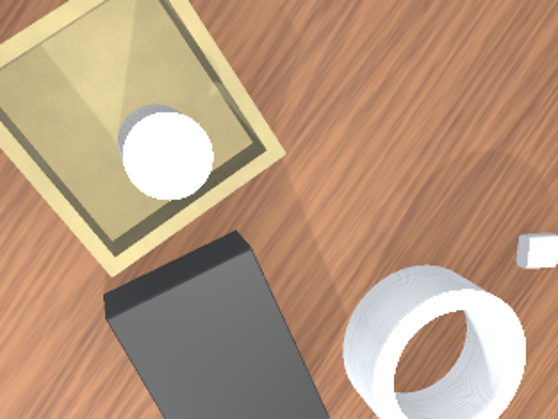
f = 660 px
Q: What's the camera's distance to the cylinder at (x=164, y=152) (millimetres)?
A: 302 mm
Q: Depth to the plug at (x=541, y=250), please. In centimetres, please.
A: 41.5 cm
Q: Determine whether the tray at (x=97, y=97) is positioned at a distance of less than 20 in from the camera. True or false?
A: true
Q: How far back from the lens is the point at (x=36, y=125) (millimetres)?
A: 330 mm
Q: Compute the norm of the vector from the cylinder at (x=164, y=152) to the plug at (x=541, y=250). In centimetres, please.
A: 25.2 cm
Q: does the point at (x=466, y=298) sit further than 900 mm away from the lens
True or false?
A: false
